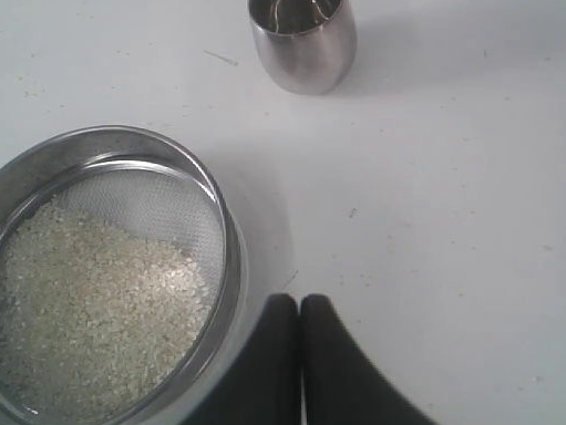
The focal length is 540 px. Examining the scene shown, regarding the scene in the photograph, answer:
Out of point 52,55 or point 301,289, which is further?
point 52,55

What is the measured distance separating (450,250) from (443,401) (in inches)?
3.65

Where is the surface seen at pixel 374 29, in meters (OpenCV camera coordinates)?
(0.075, -0.149, 0.443)

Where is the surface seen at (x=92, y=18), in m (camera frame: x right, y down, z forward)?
(-0.179, -0.183, 0.516)

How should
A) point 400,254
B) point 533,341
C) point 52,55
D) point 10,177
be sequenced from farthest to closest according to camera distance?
1. point 52,55
2. point 10,177
3. point 400,254
4. point 533,341

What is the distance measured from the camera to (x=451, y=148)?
0.38 metres

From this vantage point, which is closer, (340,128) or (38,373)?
(38,373)

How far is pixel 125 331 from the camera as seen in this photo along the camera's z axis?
1.211 ft

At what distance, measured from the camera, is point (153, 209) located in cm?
40.9

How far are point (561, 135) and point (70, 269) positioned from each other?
0.35 meters

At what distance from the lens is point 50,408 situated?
35.5 cm

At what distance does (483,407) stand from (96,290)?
261mm

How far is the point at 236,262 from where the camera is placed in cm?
36.2

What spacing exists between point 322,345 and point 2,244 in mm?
384

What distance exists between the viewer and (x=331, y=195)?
0.39m

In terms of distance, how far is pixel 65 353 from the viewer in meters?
0.37

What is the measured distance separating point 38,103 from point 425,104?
0.33 metres

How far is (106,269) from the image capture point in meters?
0.39

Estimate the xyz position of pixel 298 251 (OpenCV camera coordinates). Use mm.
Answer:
(11, 27, 374)

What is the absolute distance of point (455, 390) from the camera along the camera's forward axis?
1.042ft

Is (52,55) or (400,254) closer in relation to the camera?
(400,254)

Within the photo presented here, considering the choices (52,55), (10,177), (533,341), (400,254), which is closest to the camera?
(533,341)

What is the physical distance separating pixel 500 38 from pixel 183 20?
0.27 metres
